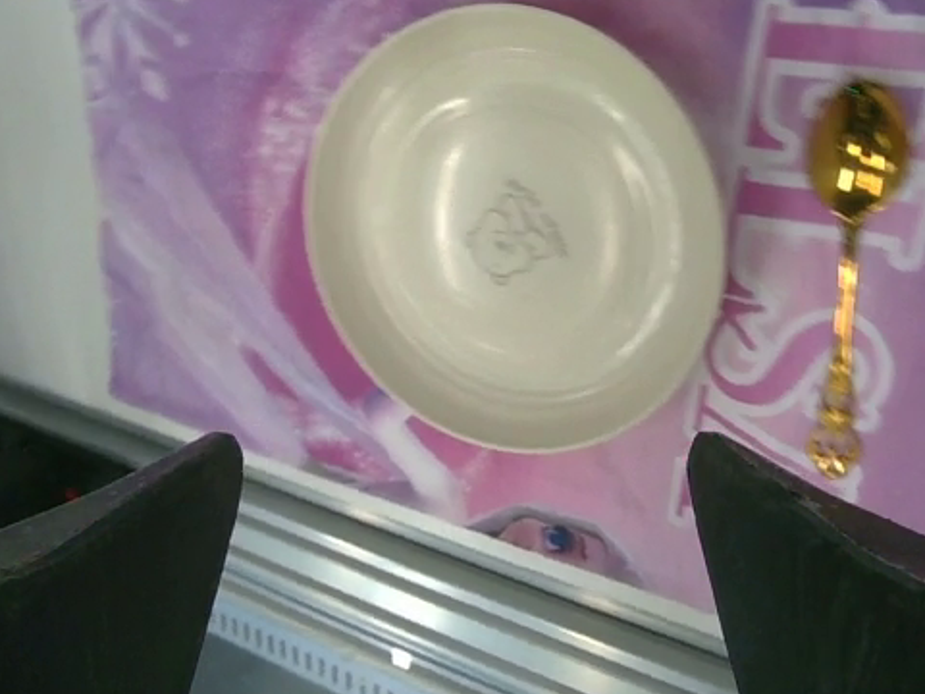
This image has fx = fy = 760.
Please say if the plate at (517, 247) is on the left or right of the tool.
Right

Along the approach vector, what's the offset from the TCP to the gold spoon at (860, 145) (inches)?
5.4 inches

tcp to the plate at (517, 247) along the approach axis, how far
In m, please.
0.177 meters

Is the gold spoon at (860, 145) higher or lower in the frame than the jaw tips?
Higher

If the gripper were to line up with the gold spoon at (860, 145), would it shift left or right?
Right

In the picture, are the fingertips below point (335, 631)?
No

